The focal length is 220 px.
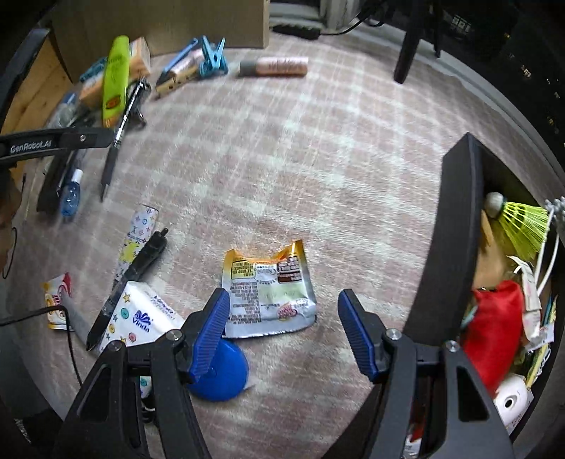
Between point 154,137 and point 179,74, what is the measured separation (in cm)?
8.5

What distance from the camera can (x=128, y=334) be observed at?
0.102 m

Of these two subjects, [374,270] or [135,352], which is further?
[374,270]

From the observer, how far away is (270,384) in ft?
0.387

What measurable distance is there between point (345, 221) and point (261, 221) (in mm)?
55

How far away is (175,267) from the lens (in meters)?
0.137

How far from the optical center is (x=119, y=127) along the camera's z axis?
15.7 cm

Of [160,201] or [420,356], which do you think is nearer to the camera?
[420,356]

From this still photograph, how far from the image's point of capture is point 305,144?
155 millimetres

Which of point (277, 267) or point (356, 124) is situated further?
point (356, 124)

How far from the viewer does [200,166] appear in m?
0.154

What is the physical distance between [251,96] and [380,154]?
0.124 m

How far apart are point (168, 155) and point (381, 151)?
0.176 metres

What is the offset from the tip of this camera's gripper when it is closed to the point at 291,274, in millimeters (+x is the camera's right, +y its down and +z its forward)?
(5, -12, 5)

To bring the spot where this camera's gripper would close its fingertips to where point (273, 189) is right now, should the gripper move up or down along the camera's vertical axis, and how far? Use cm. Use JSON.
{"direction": "up", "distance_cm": 6.7}

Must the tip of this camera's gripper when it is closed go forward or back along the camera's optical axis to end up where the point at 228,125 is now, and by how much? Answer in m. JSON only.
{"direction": "forward", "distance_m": 0.033}

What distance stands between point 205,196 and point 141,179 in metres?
0.069

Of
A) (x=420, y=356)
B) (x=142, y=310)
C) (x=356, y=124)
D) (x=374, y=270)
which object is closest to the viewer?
(x=420, y=356)

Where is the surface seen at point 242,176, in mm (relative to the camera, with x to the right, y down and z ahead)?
(-28, -42, 150)

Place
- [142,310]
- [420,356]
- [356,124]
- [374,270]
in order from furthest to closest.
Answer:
1. [356,124]
2. [374,270]
3. [142,310]
4. [420,356]

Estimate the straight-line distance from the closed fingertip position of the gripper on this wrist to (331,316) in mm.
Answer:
34

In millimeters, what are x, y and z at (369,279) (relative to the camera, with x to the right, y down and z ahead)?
(57, 29, 132)

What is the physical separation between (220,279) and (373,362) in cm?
10.3

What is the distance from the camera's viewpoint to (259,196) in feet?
0.480

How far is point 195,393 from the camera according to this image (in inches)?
4.16

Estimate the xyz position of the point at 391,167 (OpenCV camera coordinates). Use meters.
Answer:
(0.085, -0.052, 0.149)

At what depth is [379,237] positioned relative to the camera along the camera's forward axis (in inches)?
5.41
